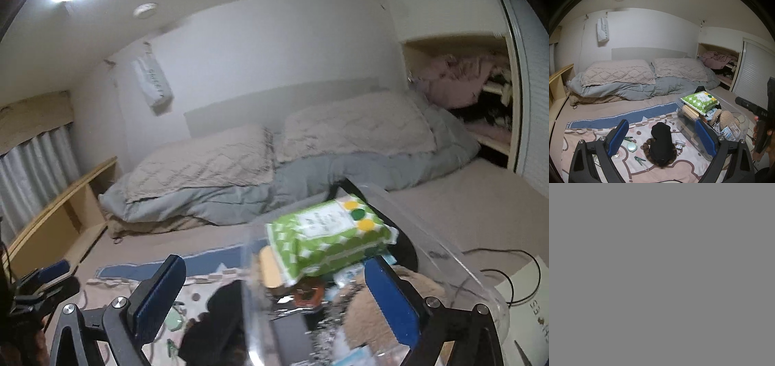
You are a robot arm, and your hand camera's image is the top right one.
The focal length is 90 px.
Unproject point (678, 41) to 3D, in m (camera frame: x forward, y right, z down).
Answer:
(1.127, 0.266, -0.848)

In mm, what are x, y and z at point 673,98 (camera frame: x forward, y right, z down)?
(781, 115, 16)

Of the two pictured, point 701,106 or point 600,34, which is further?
point 600,34

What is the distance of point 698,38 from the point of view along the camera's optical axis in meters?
1.229

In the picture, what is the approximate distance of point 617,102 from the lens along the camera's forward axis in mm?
645

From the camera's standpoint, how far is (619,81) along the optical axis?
0.627 m

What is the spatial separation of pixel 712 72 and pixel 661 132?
3.651 ft

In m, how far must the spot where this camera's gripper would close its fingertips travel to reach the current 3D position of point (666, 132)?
0.301

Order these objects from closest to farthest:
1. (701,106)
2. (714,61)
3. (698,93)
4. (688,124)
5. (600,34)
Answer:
(701,106) < (688,124) < (698,93) < (600,34) < (714,61)

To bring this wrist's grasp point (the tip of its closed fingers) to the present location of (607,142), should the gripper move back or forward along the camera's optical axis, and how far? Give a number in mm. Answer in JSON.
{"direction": "back", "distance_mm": 69}

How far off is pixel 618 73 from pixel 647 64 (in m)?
0.331

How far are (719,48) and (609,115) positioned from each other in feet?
5.649

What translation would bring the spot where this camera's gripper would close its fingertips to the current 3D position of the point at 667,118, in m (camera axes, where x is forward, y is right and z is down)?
(0.394, 0.042, 0.102)

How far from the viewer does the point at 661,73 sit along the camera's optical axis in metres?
0.832

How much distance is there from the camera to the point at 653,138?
386mm

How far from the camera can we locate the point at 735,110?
0.341 metres

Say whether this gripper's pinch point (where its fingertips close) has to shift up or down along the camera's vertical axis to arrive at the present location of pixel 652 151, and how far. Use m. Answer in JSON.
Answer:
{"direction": "down", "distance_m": 0.193}

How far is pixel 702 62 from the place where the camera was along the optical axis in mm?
1307

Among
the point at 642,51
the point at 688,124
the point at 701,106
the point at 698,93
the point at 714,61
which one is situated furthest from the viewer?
the point at 714,61

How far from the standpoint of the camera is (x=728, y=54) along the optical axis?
3.112 ft

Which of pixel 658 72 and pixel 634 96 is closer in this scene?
pixel 634 96

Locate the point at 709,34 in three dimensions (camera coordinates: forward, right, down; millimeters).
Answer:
(1006, 806, -1033)

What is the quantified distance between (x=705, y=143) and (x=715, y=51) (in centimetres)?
171.2

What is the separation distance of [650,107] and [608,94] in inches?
14.15

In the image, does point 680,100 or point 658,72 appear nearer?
point 680,100

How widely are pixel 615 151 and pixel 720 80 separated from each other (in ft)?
4.837

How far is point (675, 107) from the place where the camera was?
2.118 ft
